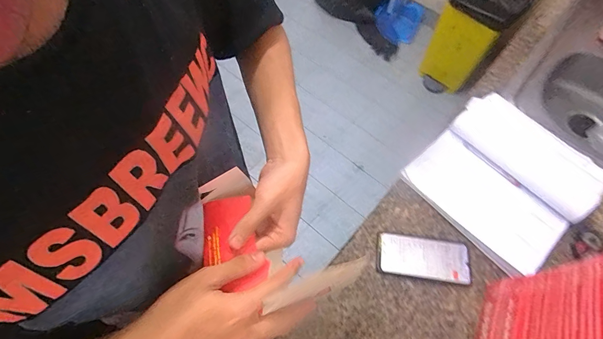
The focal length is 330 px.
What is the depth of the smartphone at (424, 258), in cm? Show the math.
Edges: (377, 252), (469, 264)
Real span across the view ~ 17.3 cm
Apparent span = sqrt((469 - 377)**2 + (264 - 252)**2) = 93 px
Distance = focal length * real span / apparent span = 330 * 17.3 / 93 = 61.4 cm
